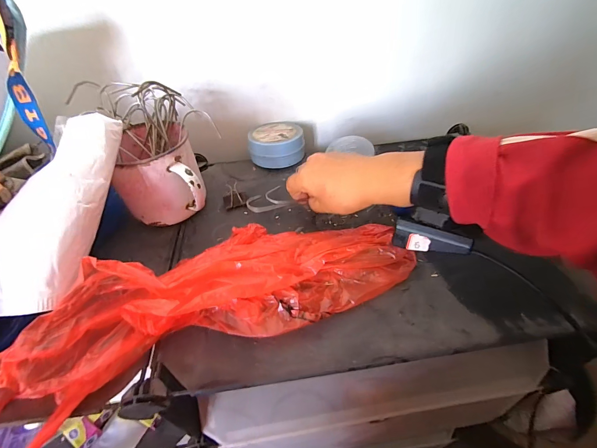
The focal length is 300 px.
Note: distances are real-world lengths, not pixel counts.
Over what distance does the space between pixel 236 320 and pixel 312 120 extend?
401 millimetres

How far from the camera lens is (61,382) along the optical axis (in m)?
0.226

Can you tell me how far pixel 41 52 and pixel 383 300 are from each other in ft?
1.670

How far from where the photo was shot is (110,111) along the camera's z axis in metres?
0.387

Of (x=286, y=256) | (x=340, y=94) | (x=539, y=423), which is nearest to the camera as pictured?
(x=286, y=256)

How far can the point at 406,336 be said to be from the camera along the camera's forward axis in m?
0.281

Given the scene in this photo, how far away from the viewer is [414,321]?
0.293m

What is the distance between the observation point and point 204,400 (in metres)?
0.364

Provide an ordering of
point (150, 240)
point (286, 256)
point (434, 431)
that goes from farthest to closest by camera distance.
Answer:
1. point (434, 431)
2. point (150, 240)
3. point (286, 256)

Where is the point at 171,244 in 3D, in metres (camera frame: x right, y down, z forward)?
(-0.159, 0.026, 0.374)

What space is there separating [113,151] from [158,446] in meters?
0.372

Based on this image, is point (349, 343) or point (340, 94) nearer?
point (349, 343)

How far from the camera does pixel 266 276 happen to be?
284 millimetres

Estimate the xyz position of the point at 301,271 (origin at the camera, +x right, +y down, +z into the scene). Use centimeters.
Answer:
(0.3, 5.0, 31.8)

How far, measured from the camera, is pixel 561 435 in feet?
3.437

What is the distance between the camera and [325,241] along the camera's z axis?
351 millimetres

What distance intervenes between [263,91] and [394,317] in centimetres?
40.2

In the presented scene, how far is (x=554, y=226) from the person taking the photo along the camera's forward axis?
201 mm

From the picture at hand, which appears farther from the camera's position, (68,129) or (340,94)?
(340,94)

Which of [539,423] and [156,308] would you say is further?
[539,423]

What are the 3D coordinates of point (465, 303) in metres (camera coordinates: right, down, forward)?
(0.171, 0.082, 0.307)

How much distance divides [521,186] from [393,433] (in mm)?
715

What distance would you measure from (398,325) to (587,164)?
19.1 centimetres
